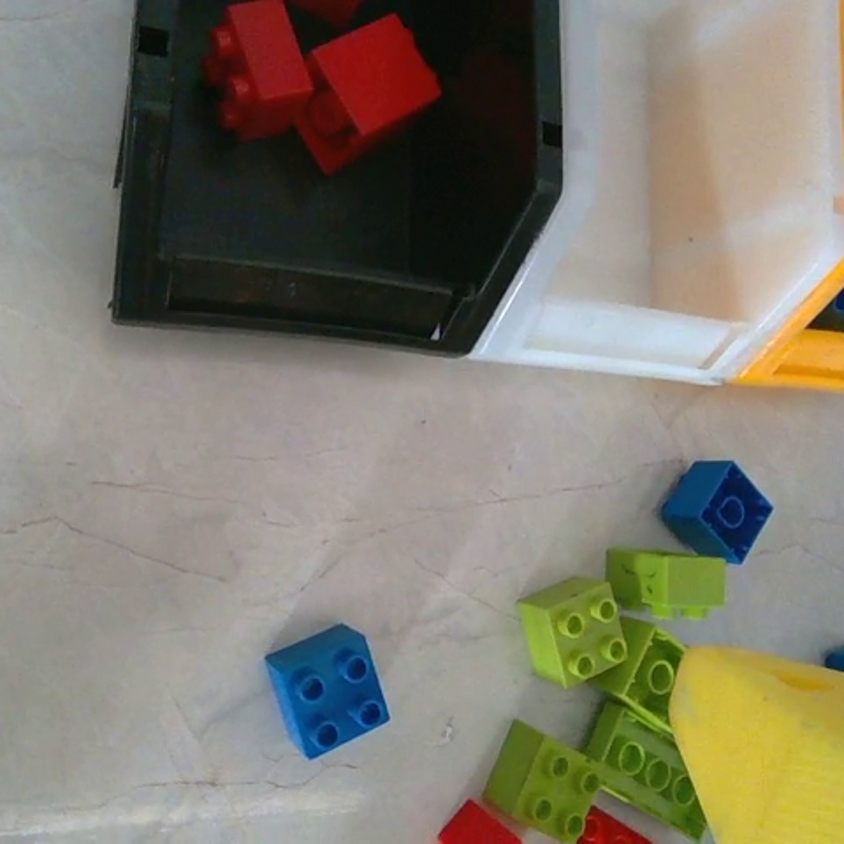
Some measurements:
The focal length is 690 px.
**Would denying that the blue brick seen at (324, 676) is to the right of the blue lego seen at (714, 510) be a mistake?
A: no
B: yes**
A

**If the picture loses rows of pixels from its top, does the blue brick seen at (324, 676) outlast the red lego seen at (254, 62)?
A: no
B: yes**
B

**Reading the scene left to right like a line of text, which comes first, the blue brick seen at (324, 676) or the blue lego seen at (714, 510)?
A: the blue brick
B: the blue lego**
A

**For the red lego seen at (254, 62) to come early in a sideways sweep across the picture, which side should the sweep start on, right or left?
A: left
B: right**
A

